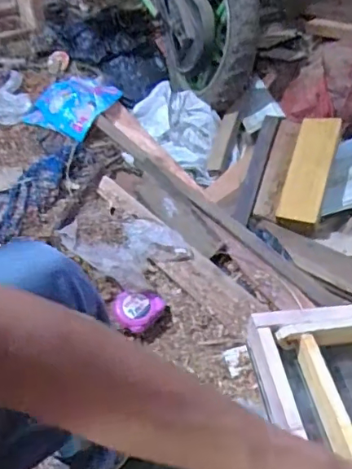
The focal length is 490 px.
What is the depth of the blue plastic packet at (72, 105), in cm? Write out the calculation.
Edges: (22, 119), (122, 93)
True size: about 26.9 cm
Apparent size = sqrt((122 - 22)^2 + (119 - 93)^2) = 103 px
Distance = focal length * true size / apparent size = 490 * 26.9 / 103 = 128.0 cm
